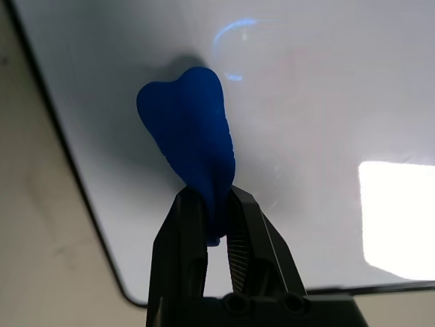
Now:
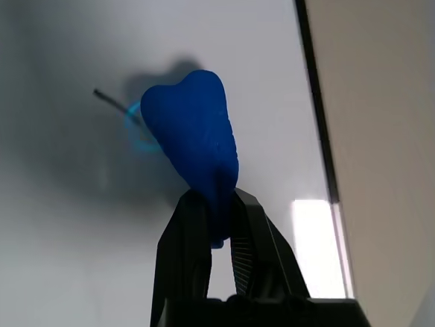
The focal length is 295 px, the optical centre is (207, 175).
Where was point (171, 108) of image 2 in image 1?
moved
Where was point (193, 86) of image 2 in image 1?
moved
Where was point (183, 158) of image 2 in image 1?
moved
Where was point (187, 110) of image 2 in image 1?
moved
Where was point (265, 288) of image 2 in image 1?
on the gripper
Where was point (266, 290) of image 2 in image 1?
on the gripper
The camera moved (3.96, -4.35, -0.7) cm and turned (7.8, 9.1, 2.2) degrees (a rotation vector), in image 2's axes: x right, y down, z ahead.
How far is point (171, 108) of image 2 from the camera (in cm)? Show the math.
In image 1: it moved, so can't triangulate
Estimated depth ≈ 11.6 cm
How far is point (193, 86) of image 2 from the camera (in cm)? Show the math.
In image 1: it moved, so can't triangulate
Estimated depth ≈ 11.4 cm
